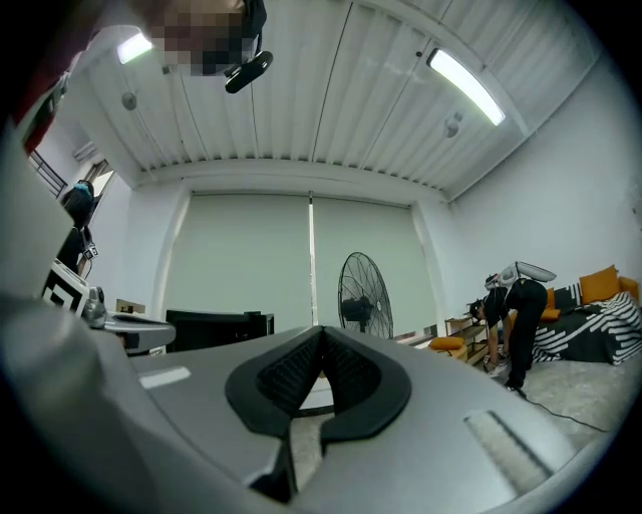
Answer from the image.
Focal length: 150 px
The image puts the spot at pixel (224, 278) at a depth of 5 feet.
Along the camera's viewing axis, the spot at pixel (317, 201) is 7 feet out.
From the look of it, the spot at pixel (444, 157) is 6 feet from the camera.
The scene depth at the spot at pixel (335, 225) is 7 feet.
